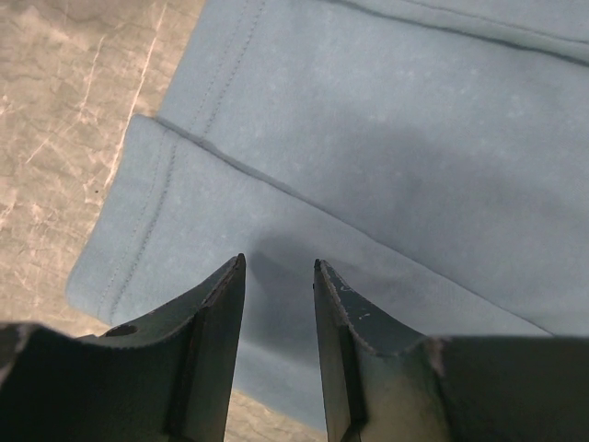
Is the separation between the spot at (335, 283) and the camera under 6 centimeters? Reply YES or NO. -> NO
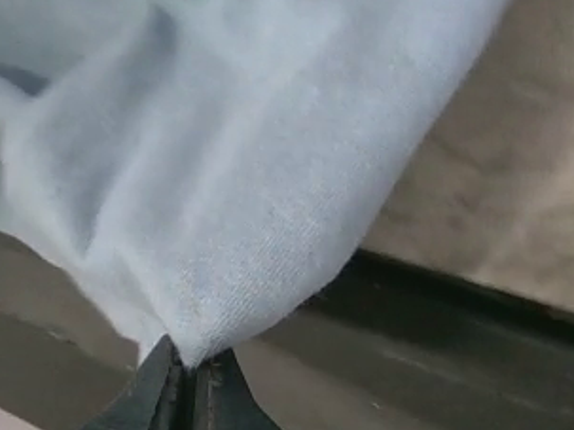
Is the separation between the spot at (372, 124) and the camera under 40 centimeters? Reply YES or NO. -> YES
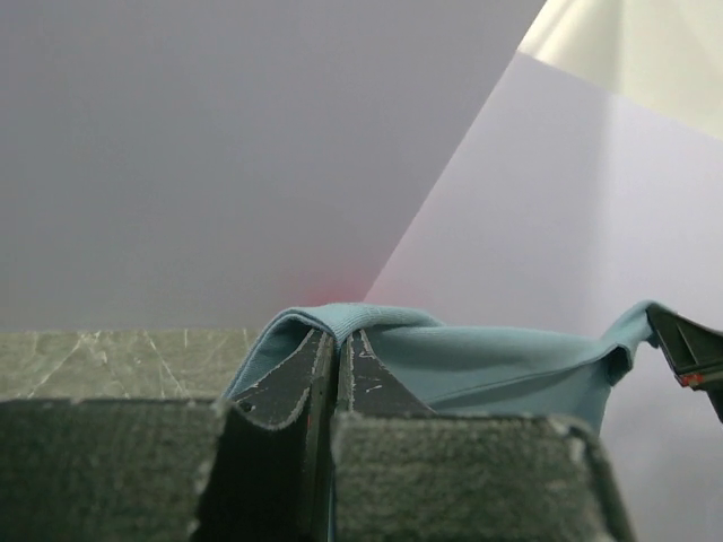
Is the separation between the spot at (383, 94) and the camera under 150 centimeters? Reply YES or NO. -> YES
